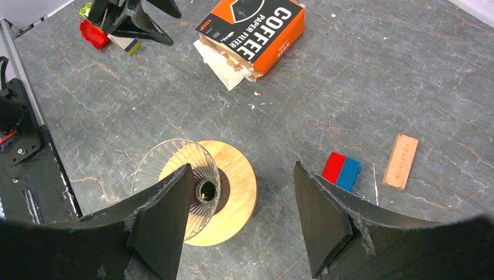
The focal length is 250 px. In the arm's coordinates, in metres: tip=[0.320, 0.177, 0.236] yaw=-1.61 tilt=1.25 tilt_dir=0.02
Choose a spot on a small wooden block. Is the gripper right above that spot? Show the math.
Small wooden block: at (398, 167)
Where the gripper would land: (270, 207)
Error right in the image ≈ 0.174 m
Error up in the image ≈ 0.046 m
Image right, in the arm's axes = (cos(yaw), sin(yaw)) = (cos(-1.61), sin(-1.61)) = (-0.039, -0.999)
Image up, in the arm's axes = (-sin(yaw), cos(yaw)) = (0.999, -0.039)
Move = error right · image right + error up · image up = 0.174 · (-0.039, -0.999) + 0.046 · (0.999, -0.039) = (0.039, -0.176) m
Goal = tip + move = (0.320, 0.177) + (0.039, -0.176) = (0.359, 0.001) m
Length of the move = √(0.039² + (-0.176)²) = 0.180 m
Lined up (within 0.02 m)? 0.180 ≥ 0.02, so no
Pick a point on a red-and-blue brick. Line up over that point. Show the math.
Red-and-blue brick: at (342, 169)
Where the gripper would land: (270, 207)
Error right in the image ≈ 0.098 m
Error up in the image ≈ 0.043 m
Image right, in the arm's axes = (cos(yaw), sin(yaw)) = (cos(-1.61), sin(-1.61)) = (-0.039, -0.999)
Image up, in the arm's axes = (-sin(yaw), cos(yaw)) = (0.999, -0.039)
Move = error right · image right + error up · image up = 0.098 · (-0.039, -0.999) + 0.043 · (0.999, -0.039) = (0.039, -0.100) m
Goal = tip + move = (0.320, 0.177) + (0.039, -0.100) = (0.359, 0.077) m
Length of the move = √(0.039² + (-0.100)²) = 0.107 m
Lined up already (within 0.02 m)? 0.107 ≥ 0.02, so no
